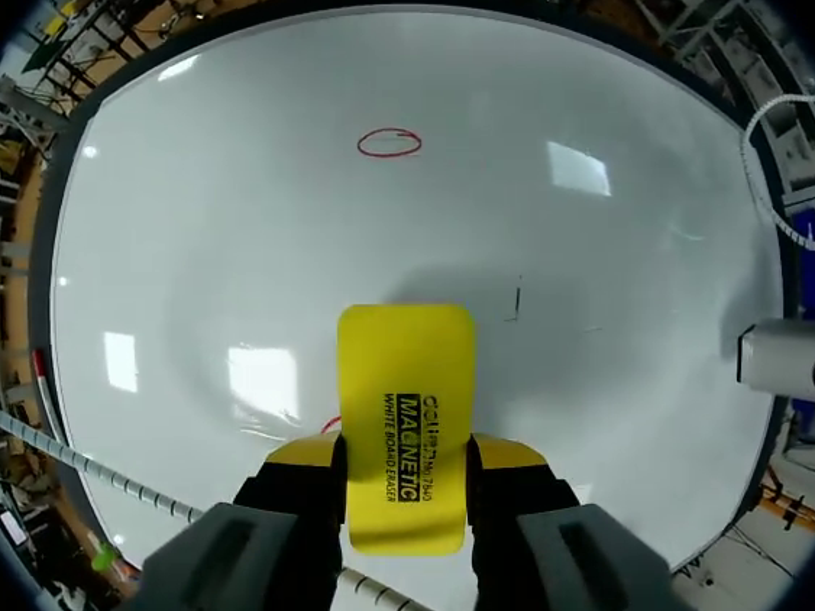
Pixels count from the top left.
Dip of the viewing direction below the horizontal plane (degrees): 89°
